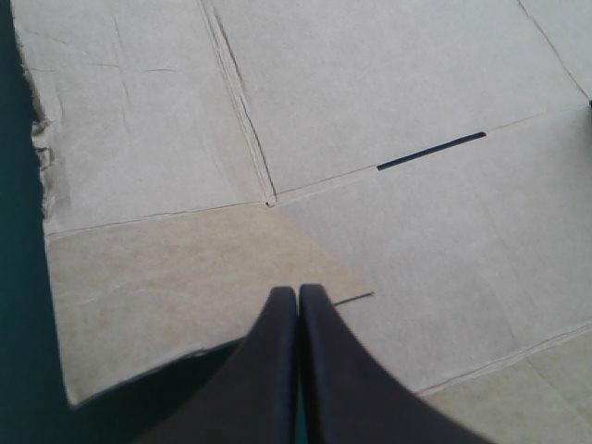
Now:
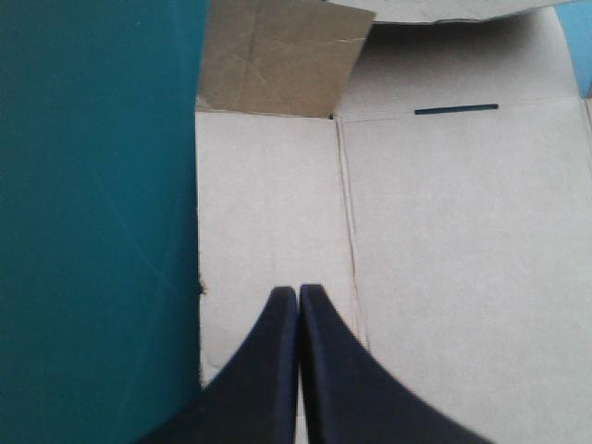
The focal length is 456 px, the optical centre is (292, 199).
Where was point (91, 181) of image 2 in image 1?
out of view
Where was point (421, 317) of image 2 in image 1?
out of view
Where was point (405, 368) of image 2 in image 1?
[257, 17]
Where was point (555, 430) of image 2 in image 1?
[423, 31]
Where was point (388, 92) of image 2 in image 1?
out of view
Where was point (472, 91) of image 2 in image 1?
out of view
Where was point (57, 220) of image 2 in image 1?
out of view
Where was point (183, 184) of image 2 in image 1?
out of view
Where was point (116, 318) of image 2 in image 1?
out of view
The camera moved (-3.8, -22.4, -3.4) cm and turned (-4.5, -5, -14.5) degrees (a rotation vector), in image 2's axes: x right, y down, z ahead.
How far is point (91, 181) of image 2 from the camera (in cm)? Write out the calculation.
Match in image 1: out of view, so can't triangulate
Depth ~ 31.8 cm
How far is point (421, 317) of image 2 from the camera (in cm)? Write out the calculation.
Match in image 1: out of view, so can't triangulate
Depth ~ 28.9 cm
